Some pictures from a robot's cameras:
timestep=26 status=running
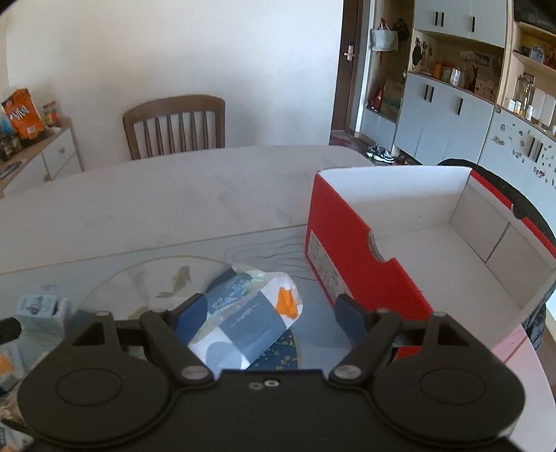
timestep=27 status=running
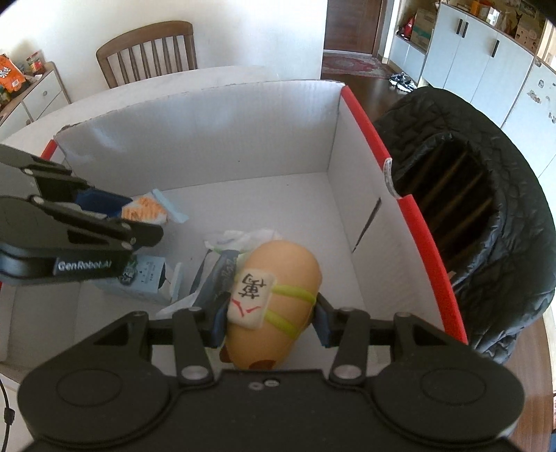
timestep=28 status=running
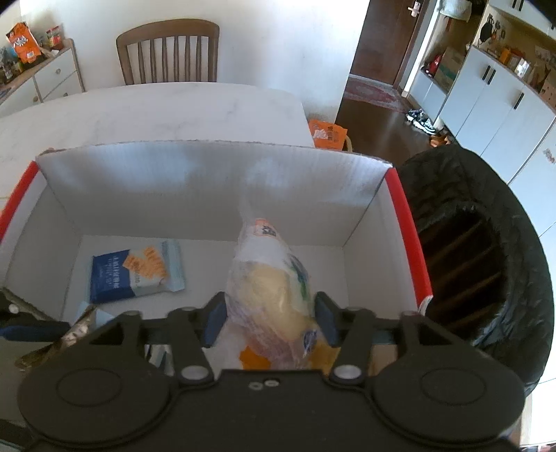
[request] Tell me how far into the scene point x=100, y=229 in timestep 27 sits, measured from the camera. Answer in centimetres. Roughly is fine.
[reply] 12 cm
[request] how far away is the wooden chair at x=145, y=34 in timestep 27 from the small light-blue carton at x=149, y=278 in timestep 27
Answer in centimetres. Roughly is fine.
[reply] 111 cm
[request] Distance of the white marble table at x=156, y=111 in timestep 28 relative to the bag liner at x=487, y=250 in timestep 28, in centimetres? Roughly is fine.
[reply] 62 cm
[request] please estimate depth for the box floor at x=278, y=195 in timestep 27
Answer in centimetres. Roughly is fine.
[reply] 26 cm
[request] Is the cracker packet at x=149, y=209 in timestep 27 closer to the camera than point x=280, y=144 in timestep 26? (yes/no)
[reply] yes
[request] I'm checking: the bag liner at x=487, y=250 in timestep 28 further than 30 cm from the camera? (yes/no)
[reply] yes
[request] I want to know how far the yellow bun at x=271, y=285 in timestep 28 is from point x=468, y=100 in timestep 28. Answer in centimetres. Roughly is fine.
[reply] 227 cm
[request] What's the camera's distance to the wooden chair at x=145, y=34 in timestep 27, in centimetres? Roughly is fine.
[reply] 72 cm
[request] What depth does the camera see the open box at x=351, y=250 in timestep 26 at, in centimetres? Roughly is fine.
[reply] 20 cm
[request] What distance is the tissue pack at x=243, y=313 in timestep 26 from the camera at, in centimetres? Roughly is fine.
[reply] 19 cm
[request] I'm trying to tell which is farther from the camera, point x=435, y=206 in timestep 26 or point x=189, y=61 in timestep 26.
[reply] point x=189, y=61 in timestep 26
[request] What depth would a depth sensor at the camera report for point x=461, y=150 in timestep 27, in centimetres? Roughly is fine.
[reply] 35 cm
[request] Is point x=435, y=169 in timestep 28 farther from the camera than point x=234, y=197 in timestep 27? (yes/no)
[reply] yes
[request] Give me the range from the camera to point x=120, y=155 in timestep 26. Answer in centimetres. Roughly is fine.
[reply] 104 cm
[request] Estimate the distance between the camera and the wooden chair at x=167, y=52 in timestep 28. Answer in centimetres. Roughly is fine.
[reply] 82 cm
